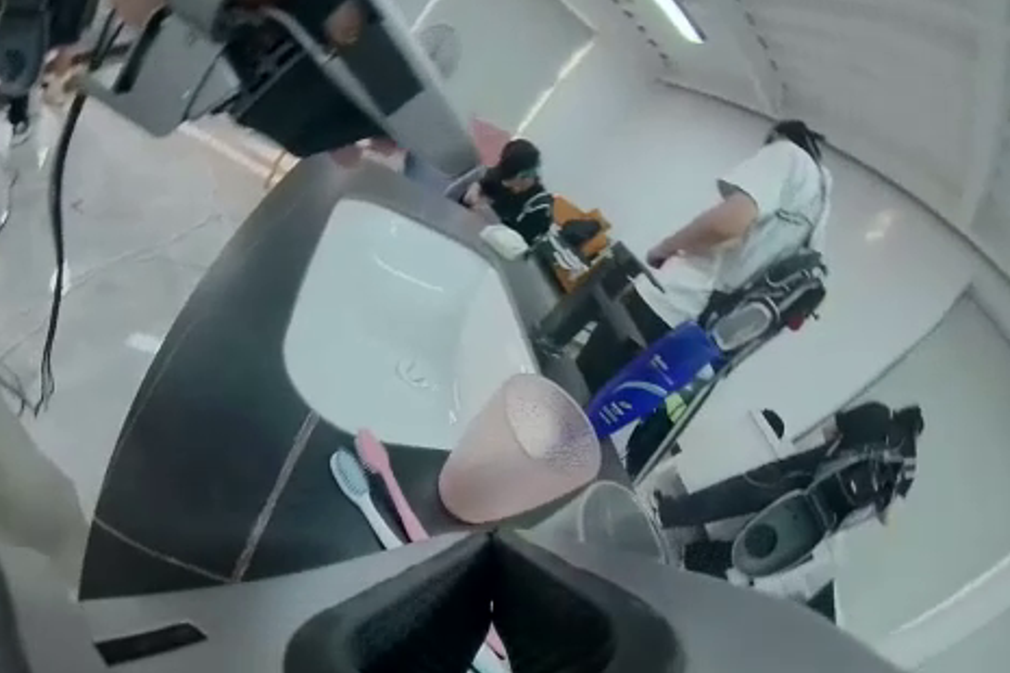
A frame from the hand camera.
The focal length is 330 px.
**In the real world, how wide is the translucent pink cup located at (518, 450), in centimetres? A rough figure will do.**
I'd estimate 7 centimetres.

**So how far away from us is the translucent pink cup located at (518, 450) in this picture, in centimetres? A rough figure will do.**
About 17 centimetres from the camera.

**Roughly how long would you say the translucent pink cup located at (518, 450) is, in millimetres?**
It's about 113 millimetres long.

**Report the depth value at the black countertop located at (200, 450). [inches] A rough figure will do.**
6 inches or so.

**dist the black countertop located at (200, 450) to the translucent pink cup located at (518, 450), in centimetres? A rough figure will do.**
I get 18 centimetres.

